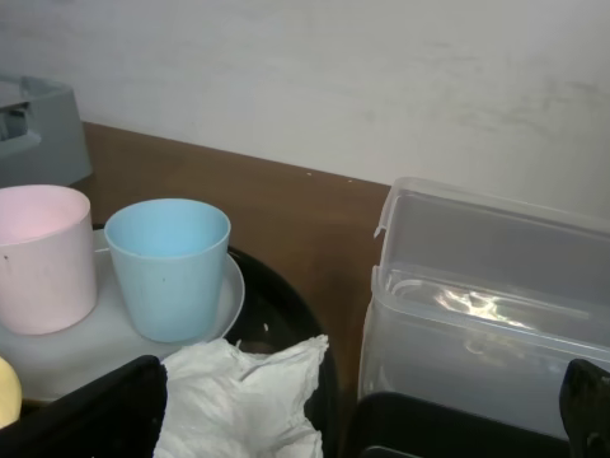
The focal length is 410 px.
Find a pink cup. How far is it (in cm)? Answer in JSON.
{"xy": [24, 223], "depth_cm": 28.2}
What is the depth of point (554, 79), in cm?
52.2
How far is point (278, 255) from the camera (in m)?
0.426
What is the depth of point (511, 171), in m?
0.588
